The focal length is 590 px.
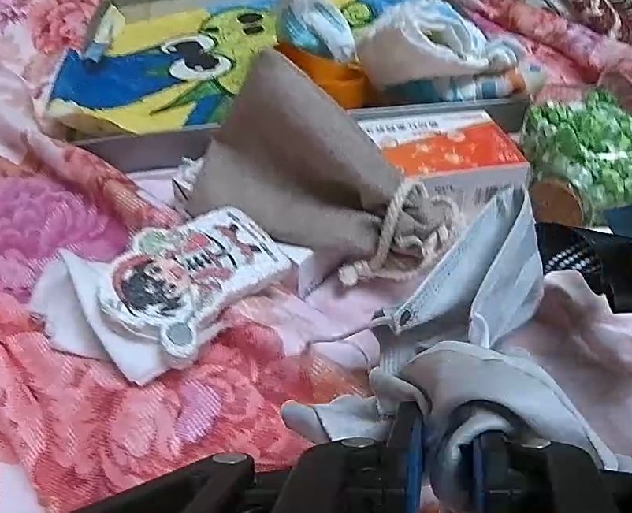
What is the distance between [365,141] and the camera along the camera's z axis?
0.312m

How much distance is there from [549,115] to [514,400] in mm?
348

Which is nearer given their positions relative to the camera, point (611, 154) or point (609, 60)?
point (611, 154)

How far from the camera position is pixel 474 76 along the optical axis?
1.348 feet

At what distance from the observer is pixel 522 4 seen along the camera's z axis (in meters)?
0.541

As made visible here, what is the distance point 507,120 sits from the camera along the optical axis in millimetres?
425

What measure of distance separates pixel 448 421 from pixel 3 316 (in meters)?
0.264

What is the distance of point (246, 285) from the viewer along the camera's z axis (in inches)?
11.03

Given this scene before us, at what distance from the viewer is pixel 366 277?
0.330 meters

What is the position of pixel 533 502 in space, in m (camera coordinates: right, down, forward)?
(0.036, 0.043, 0.091)

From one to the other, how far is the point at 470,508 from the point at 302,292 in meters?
0.219

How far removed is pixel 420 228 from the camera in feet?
1.011

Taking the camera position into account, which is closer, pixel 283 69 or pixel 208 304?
pixel 208 304

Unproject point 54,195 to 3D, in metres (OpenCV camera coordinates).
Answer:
(-0.169, -0.039, 0.350)

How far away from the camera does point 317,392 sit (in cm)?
25.8

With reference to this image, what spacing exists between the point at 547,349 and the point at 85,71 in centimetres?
39.9

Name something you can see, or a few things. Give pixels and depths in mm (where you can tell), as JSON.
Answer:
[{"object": "beige drawstring pouch", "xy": [298, 153], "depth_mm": 316}, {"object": "grey face mask", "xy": [495, 263]}, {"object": "orange cup", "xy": [337, 70], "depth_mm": 422}, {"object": "grey tray", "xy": [140, 149], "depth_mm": 378}, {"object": "orange box", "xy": [455, 153], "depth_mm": 367}, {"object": "bunched pale grey cloth", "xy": [503, 381], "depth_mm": 127}]

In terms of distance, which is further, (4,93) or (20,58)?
(20,58)
